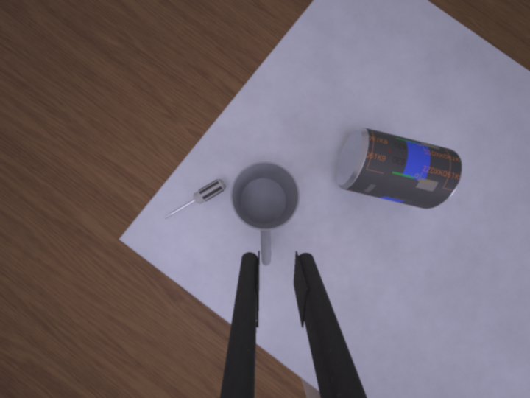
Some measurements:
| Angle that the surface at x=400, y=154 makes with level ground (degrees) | 4 |
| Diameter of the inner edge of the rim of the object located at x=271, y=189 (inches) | 2.7 |
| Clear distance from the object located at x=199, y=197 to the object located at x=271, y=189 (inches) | 0.8 |
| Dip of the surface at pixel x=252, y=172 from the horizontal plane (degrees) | 85 |
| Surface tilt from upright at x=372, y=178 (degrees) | 45 |
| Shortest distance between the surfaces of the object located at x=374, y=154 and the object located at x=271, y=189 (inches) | 2.3 |
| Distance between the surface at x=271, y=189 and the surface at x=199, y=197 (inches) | 3.6 |
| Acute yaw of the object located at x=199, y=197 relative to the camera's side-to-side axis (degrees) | 32 |
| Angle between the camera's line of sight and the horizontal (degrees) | 84 |
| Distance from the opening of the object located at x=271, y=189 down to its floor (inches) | 2.2 |
